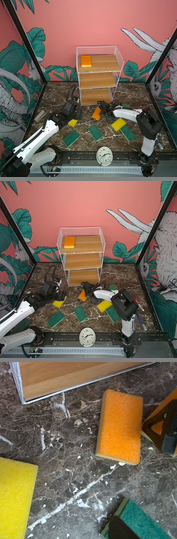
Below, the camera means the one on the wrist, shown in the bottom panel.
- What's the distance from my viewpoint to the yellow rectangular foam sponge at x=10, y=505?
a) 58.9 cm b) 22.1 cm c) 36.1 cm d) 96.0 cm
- b
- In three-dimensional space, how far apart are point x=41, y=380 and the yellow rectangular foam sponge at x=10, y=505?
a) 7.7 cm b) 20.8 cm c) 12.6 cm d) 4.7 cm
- b
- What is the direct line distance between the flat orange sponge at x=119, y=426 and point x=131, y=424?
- 2.3 cm
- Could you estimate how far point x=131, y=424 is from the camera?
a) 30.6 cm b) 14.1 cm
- a
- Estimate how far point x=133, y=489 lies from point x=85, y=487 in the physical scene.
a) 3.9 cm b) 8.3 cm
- b
